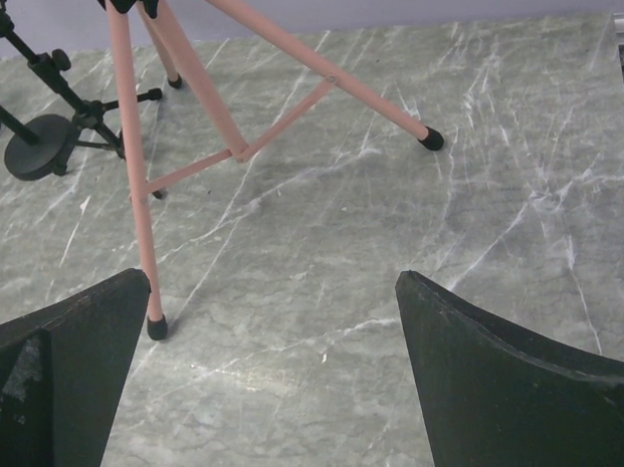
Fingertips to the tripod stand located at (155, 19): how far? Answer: 25.1cm
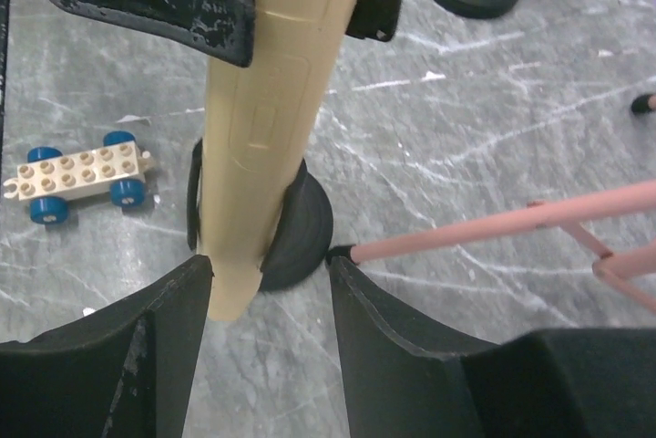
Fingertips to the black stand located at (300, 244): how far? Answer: 17.6cm
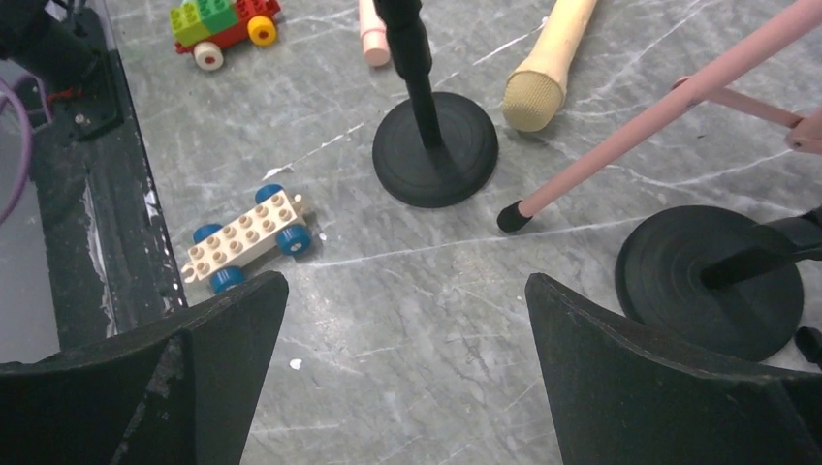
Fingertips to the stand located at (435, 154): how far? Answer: 22.4cm
